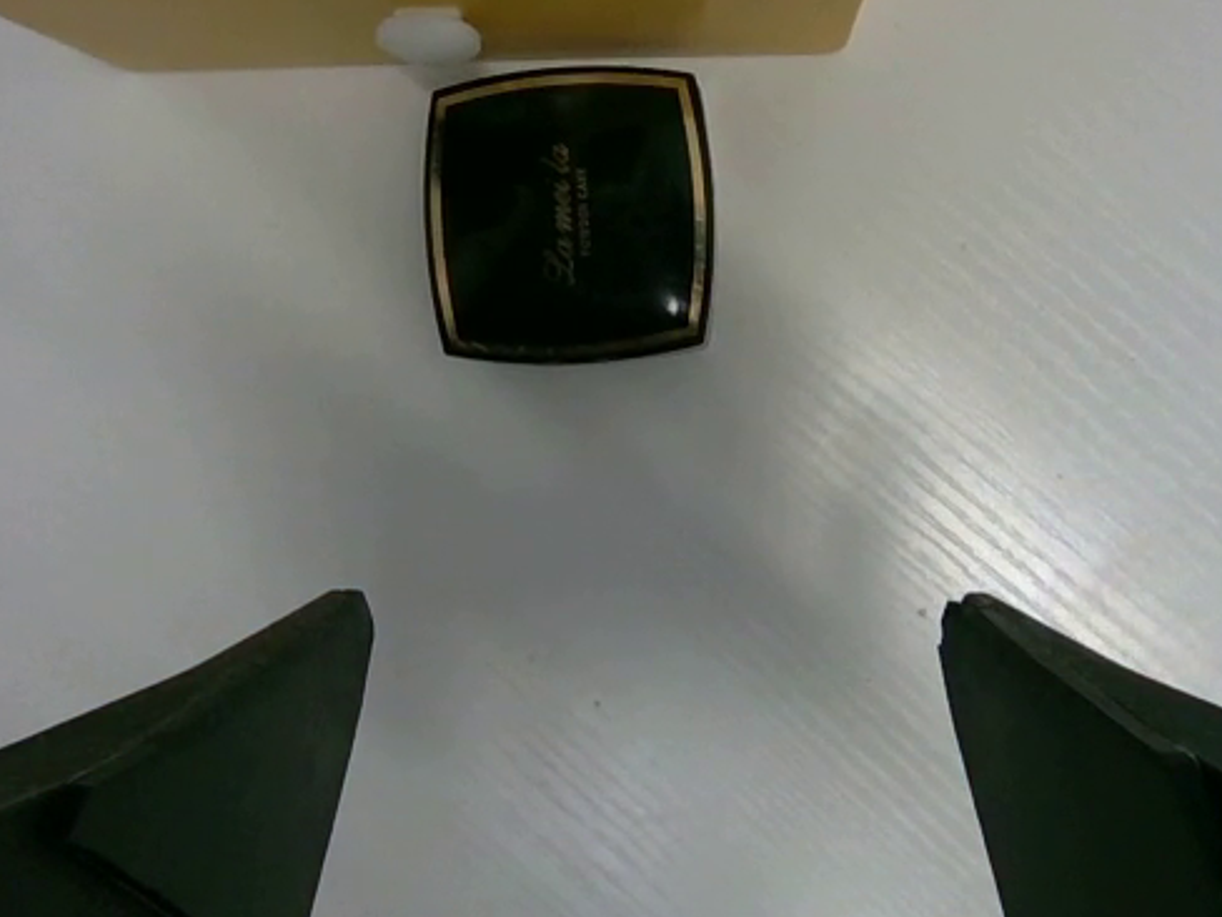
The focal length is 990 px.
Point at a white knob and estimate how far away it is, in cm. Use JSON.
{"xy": [424, 33], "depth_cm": 19.9}
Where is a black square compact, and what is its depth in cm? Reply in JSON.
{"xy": [569, 214], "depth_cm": 22.3}
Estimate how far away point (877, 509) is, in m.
0.240
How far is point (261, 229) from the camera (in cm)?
24.8
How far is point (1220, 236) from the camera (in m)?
0.229
